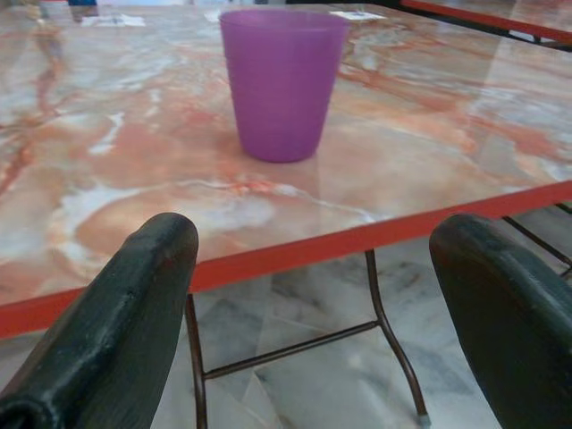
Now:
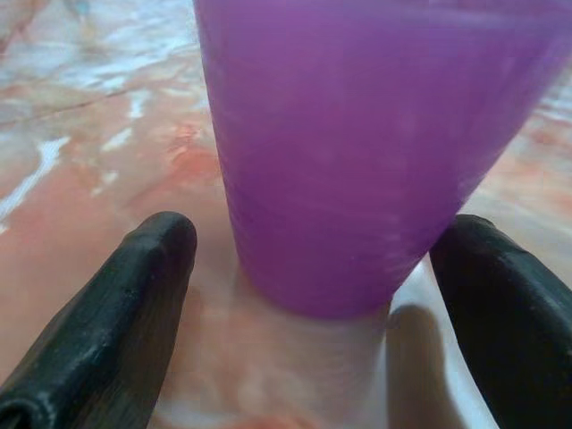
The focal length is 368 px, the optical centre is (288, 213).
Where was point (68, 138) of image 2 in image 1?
[123, 112]
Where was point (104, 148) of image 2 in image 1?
[145, 115]
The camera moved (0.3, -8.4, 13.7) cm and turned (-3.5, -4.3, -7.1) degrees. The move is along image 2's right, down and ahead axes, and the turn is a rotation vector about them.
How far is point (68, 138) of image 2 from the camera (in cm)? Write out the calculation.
Same point in image 1: (123, 112)
Lens distortion: small
Without the rotation = (123, 112) rotated by (3.5, 4.3, 7.1) degrees = (167, 73)
Parallax in x = 167 - 68 = 99 px
Pixels from centre = 167 - 288 = -121 px
Depth = (focal length * move right - pixels from centre * move ahead) / parallax = (368 * 0.3 - (-121) * 13.7) / 99 = (110.4 - (-1657.7)) / 99 = 1768.1 / 99 = 17.9 cm
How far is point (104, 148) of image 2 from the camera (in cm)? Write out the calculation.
Same point in image 1: (145, 115)
Lens distortion: small
Without the rotation = (145, 115) rotated by (3.5, 4.3, 7.1) degrees = (188, 78)
Parallax in x = 188 - 104 = 84 px
Pixels from centre = 188 - 288 = -100 px
Depth = (focal length * move right - pixels from centre * move ahead) / parallax = (368 * 0.3 - (-100) * 13.7) / 84 = (110.4 - (-1370)) / 84 = 1480.4 / 84 = 17.6 cm
